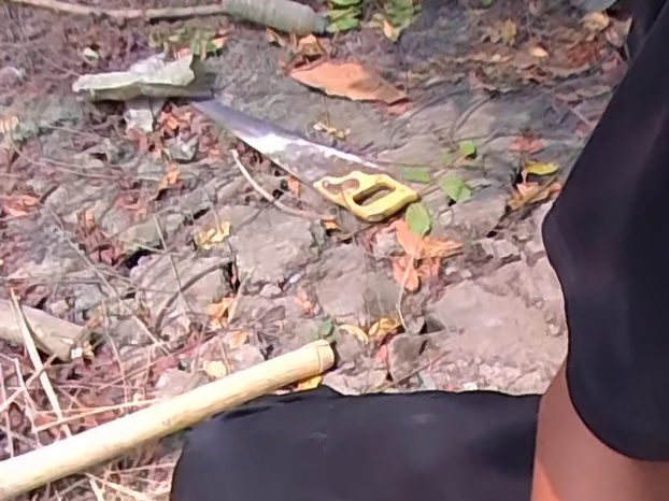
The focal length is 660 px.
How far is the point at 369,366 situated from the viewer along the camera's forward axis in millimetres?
876

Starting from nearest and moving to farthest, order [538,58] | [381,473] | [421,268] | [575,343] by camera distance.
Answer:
[575,343] < [381,473] < [421,268] < [538,58]

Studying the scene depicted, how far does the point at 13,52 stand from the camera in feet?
5.245

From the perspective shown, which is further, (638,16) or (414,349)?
(638,16)

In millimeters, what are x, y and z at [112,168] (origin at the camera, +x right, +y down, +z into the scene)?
(-401, -148, 1195)

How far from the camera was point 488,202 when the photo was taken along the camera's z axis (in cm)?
109.6

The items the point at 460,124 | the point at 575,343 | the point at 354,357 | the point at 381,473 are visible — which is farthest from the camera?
the point at 460,124

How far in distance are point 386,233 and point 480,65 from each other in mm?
556

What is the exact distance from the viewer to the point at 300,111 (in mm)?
1327

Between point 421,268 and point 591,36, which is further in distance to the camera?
point 591,36

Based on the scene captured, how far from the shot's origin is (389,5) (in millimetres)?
1570

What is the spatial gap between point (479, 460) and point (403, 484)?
0.154ft

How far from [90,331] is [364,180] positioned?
49.4 cm

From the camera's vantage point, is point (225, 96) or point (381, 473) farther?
point (225, 96)

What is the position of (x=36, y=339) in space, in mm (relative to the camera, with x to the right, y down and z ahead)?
(-388, 115, 862)

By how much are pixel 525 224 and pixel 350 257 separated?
29.2 centimetres

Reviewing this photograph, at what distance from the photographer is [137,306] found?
3.088 feet

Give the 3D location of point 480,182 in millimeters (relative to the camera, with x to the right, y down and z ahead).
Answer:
(249, -117, 1133)

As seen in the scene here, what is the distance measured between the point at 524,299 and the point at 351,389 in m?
0.297

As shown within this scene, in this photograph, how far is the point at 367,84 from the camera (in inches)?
54.12

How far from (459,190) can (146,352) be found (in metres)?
0.567

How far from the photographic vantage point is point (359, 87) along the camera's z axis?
4.481 feet

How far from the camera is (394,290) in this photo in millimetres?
1000
